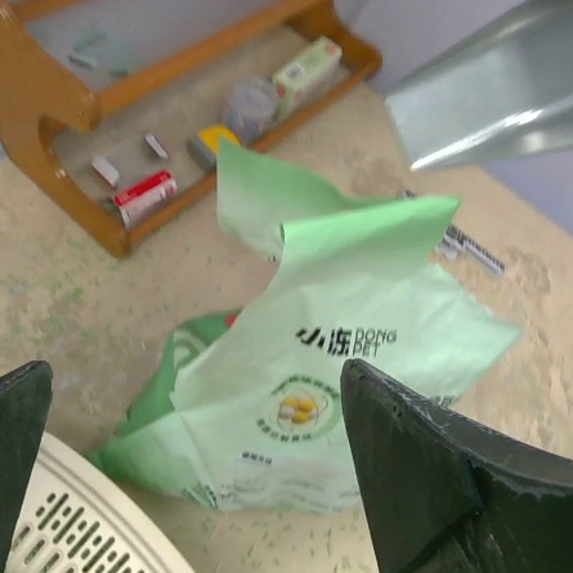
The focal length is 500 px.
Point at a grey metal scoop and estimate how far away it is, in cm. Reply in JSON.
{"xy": [535, 83], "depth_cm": 25.8}
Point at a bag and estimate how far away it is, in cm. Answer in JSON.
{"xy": [234, 425], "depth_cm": 27.4}
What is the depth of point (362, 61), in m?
0.716
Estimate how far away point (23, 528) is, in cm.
30.7
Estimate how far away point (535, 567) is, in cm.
6.1
